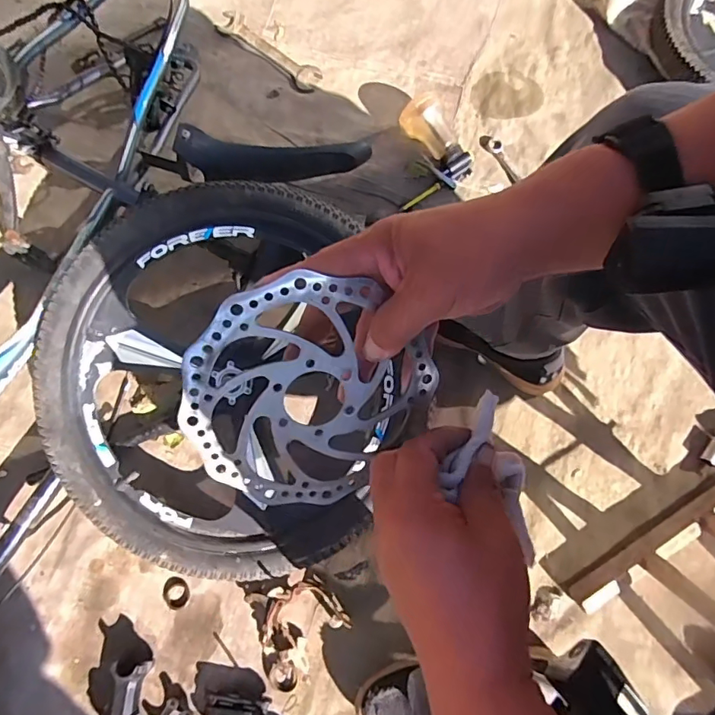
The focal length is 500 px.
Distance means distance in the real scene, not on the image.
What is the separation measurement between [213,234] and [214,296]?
172 mm

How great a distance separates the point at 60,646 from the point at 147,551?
19.8 cm

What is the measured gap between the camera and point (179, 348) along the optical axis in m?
0.695

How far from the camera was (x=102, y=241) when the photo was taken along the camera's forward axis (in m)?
0.659

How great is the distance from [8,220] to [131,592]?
61.2 cm

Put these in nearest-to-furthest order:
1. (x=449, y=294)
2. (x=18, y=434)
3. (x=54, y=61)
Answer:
(x=449, y=294), (x=18, y=434), (x=54, y=61)

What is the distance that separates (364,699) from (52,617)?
1.486 feet

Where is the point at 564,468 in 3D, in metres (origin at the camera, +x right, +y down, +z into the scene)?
(0.304, 0.164, 0.734)

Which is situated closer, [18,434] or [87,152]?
[18,434]

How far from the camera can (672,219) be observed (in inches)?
9.20

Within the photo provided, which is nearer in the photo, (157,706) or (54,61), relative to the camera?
(157,706)

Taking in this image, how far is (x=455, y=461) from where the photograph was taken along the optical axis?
29.8cm

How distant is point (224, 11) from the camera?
3.417 ft

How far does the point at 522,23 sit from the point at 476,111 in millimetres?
233

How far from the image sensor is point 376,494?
0.301 metres

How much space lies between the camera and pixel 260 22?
1.030 metres

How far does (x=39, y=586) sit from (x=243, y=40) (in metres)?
1.048

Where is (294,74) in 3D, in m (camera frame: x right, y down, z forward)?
(-0.125, -0.566, 0.996)

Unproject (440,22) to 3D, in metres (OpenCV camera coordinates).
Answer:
(0.164, -0.667, 0.993)

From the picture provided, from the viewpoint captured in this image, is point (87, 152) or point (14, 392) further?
point (87, 152)

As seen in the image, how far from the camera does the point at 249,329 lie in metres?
0.276

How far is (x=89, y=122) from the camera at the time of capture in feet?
3.216

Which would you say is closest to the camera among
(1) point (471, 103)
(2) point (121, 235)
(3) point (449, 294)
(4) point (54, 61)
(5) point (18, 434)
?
(3) point (449, 294)
